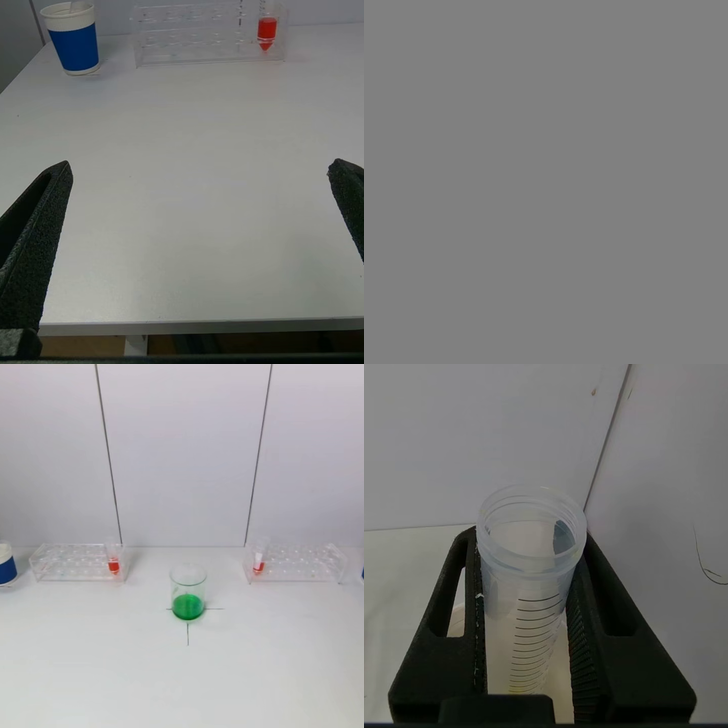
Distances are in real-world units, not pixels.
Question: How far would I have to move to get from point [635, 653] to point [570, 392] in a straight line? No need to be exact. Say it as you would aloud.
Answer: twenty centimetres

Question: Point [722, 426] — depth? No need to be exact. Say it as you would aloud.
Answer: fifteen centimetres

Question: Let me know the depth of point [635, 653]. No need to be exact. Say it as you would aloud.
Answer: eight centimetres

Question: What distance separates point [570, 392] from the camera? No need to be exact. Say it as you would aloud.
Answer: twenty-three centimetres

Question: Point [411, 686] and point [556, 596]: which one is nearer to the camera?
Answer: point [411, 686]

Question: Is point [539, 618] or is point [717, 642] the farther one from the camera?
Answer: point [717, 642]

